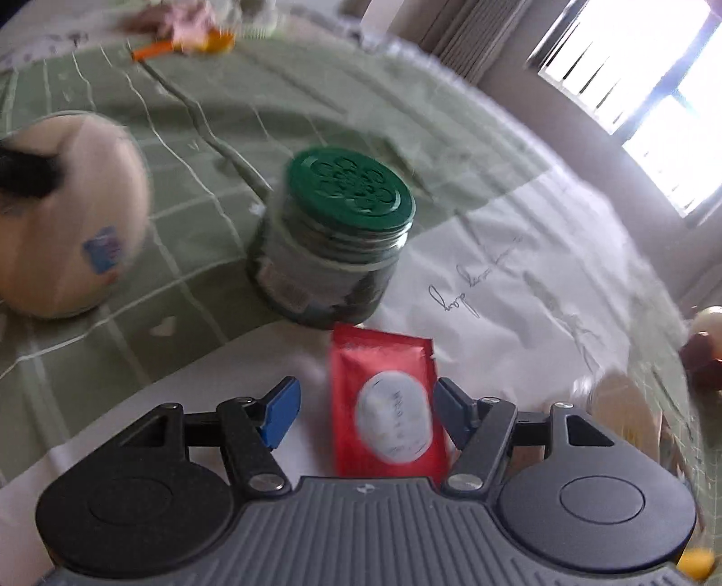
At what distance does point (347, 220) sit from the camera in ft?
0.47

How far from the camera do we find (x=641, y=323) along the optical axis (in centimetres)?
47.3

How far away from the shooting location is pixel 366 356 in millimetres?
192

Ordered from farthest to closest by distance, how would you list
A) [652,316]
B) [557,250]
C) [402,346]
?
[652,316], [557,250], [402,346]

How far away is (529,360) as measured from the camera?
25.8 cm

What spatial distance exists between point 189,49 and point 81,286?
17.27 inches

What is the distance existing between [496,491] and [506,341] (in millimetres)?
225

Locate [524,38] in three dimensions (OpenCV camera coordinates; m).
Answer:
(0.958, -1.600, 1.368)

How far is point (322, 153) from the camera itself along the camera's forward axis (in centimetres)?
16.7

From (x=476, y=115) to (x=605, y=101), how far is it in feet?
4.91

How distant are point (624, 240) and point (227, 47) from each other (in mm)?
1070

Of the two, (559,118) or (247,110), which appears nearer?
(247,110)

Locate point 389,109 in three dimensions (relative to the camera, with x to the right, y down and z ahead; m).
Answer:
(0.037, -0.299, 0.450)

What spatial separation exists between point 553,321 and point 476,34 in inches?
80.29

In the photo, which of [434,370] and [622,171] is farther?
[622,171]

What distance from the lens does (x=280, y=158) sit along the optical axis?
0.880 ft

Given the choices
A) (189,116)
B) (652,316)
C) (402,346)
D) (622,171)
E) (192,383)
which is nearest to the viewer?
(192,383)

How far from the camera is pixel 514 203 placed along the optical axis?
0.45 m

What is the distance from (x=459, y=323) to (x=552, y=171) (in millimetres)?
710

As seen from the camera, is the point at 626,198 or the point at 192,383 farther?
the point at 626,198

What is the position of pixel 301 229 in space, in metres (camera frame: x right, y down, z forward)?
(-0.028, -0.034, 0.145)

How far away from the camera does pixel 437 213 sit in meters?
0.32

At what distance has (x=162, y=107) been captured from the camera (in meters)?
0.23
